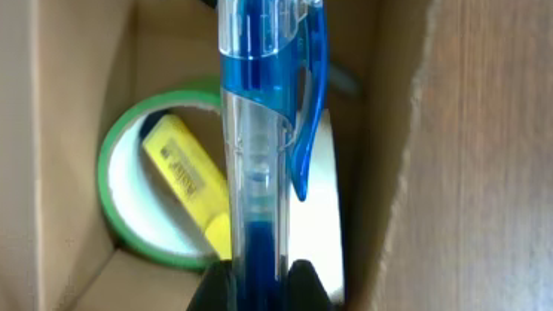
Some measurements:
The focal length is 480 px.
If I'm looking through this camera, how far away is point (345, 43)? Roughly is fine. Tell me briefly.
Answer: It's 26 cm away.
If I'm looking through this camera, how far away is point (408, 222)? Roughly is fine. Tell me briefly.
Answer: It's 29 cm away.
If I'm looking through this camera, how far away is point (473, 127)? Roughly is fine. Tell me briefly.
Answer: It's 27 cm away.
